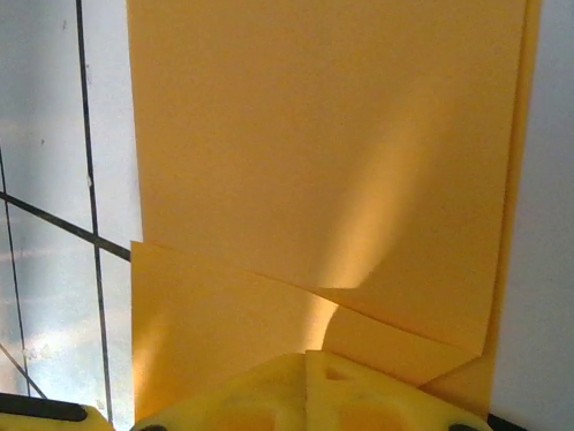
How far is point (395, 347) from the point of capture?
3.14 inches

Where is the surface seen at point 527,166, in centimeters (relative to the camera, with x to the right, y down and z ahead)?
(3.3, -0.7, 6.1)

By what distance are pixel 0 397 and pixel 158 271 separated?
57 millimetres

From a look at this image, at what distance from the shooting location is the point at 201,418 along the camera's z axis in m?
0.067

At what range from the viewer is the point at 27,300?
227 mm

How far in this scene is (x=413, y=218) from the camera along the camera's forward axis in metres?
0.074

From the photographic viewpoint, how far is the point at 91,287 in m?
0.169

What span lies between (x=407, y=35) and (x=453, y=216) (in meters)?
0.029

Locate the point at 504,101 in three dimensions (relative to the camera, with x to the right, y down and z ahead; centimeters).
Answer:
(3.0, -1.6, 6.1)

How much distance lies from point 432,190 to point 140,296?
10.2 cm

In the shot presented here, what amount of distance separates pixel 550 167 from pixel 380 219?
2.8cm

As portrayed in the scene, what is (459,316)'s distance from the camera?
71 millimetres

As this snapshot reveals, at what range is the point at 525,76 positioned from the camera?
0.059 metres

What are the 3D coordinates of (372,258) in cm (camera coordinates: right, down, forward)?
(1.5, 0.8, 8.1)

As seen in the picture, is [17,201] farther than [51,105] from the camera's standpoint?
Yes

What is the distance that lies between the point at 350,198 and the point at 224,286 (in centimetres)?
4.4

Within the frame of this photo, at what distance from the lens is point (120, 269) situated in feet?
0.494

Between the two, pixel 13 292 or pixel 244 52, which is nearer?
pixel 244 52

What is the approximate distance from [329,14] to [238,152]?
3.6 centimetres

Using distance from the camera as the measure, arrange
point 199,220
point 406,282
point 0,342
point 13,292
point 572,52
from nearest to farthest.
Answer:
point 572,52 → point 406,282 → point 199,220 → point 13,292 → point 0,342

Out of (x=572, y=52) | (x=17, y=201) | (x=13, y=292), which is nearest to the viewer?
(x=572, y=52)

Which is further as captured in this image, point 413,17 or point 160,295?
point 160,295

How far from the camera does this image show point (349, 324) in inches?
3.40
